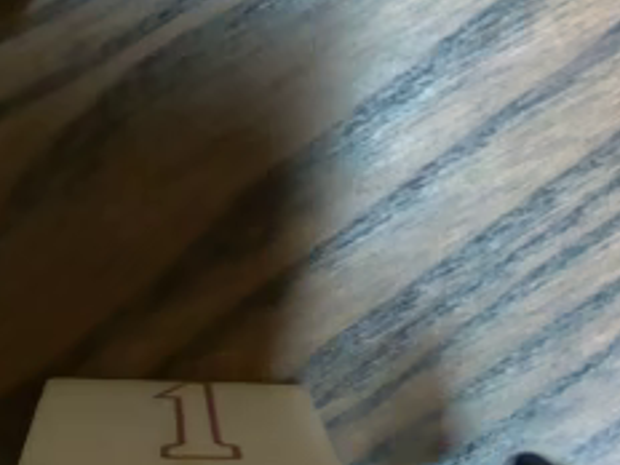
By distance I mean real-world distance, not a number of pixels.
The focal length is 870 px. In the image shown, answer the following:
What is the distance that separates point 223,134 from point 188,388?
0.030 m

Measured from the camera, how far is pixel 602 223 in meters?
0.109

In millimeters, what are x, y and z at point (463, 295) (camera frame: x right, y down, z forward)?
(18, 7, 108)

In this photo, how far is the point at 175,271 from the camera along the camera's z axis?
0.102m

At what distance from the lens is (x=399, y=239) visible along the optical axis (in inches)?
4.15

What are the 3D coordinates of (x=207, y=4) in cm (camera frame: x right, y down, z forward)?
(-1.2, -2.6, 9.6)

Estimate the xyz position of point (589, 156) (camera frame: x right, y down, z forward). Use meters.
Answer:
(0.032, -0.009, 0.107)

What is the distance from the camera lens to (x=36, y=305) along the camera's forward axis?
0.100m

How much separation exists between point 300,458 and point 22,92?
5.0 centimetres

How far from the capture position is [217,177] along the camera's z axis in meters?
0.100

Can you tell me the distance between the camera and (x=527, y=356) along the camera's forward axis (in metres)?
0.111

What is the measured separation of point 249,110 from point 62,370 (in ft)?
0.125

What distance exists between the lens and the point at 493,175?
106 millimetres

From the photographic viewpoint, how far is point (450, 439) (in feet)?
0.366

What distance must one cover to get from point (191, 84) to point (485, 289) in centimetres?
4.3

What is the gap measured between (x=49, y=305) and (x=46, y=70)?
0.091 feet

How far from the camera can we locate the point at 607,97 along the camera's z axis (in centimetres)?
10.6

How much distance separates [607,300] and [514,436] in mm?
20
